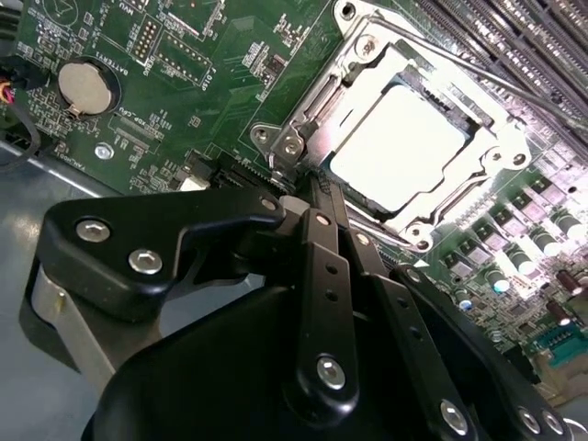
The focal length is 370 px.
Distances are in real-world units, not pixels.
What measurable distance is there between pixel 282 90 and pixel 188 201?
0.226 ft

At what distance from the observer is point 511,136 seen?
0.484ft

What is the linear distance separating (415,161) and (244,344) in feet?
0.357

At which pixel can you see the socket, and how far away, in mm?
(409, 137), 142 mm

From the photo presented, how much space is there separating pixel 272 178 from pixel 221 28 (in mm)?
63

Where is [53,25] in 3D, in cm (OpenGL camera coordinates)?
(-8.9, 7.2, -13.4)

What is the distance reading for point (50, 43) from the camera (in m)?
0.137

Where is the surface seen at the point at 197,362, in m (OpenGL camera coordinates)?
(-0.017, -0.026, -0.064)

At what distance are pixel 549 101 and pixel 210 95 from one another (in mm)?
133

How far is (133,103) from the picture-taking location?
0.487 ft

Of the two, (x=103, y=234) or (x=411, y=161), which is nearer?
(x=103, y=234)

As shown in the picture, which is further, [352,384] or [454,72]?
[454,72]

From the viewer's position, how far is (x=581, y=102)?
0.140 metres

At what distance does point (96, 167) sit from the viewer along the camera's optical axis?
0.539ft

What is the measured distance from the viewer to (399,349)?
79mm

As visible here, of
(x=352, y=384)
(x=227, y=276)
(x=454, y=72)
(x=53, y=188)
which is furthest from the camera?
(x=53, y=188)

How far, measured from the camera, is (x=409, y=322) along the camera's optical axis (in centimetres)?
8.7

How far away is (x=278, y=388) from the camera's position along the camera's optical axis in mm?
66
